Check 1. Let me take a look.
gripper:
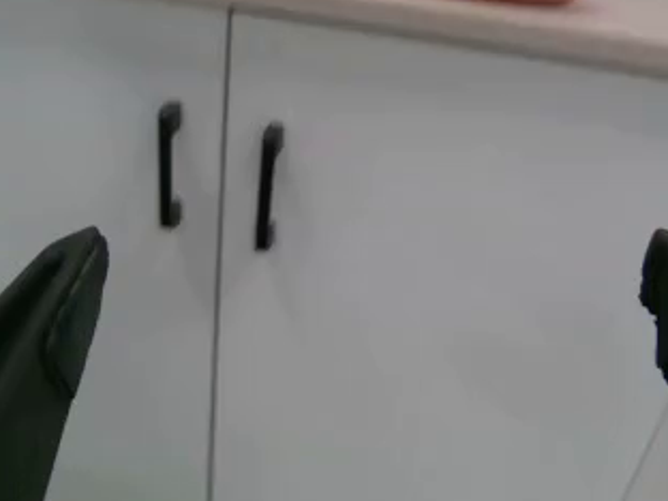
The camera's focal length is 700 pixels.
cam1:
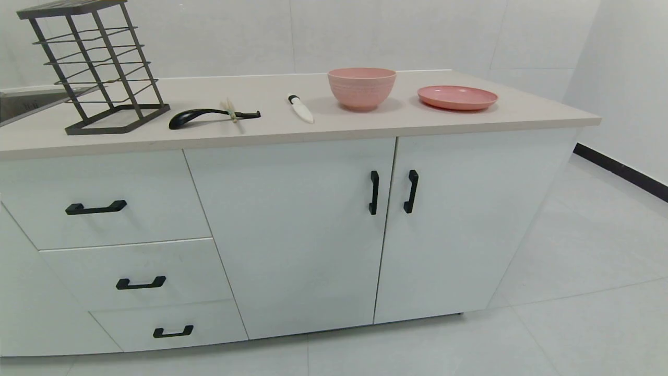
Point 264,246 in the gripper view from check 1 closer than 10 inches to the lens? nope
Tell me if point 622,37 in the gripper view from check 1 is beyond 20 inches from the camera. nope
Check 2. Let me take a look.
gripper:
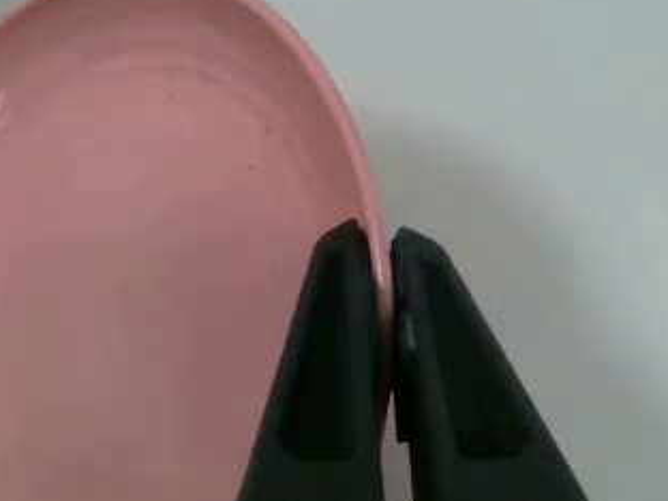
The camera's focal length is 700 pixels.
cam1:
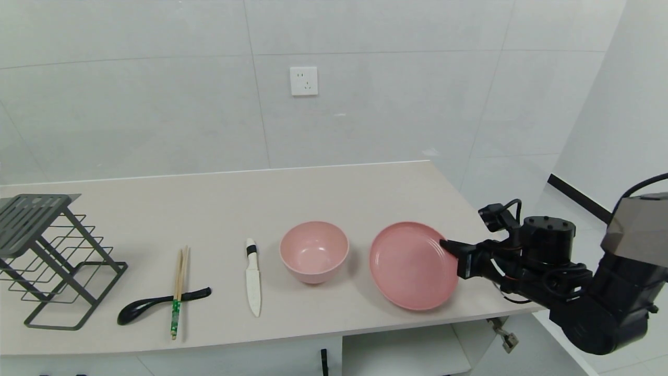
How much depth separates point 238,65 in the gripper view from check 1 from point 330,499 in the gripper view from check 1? 7.1 inches
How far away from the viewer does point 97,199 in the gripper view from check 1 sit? 22.5 inches
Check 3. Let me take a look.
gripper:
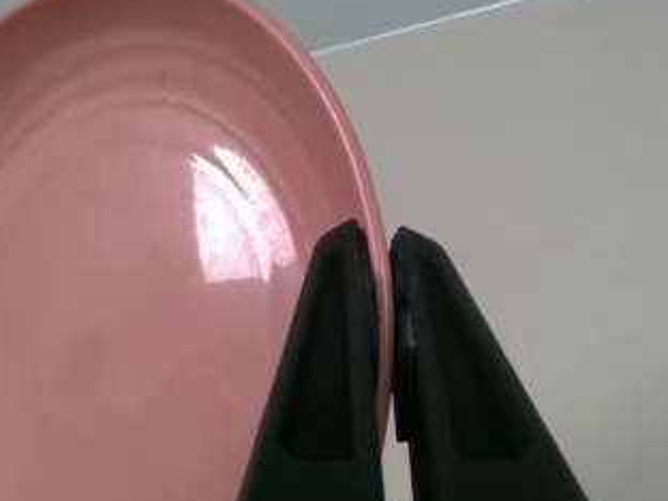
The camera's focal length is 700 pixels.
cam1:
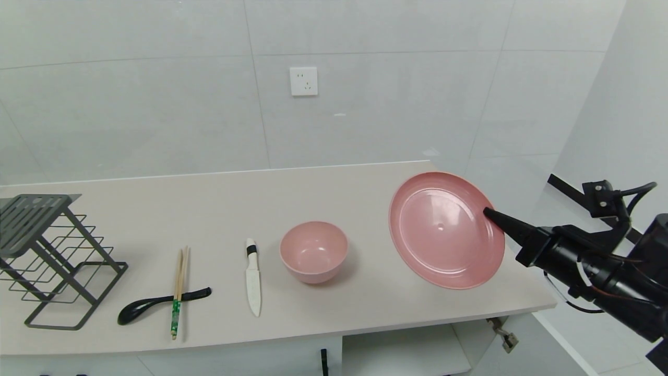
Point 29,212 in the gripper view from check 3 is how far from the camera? 6.8 inches
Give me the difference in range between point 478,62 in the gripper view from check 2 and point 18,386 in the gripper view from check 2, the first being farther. 1.7 inches
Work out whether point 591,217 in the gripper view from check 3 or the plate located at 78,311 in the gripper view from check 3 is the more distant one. point 591,217 in the gripper view from check 3
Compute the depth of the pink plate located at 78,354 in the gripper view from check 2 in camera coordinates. 6.4 inches
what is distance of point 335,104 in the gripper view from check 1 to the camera 19.6 inches
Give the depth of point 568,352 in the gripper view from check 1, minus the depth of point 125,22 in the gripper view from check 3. 15.6 inches
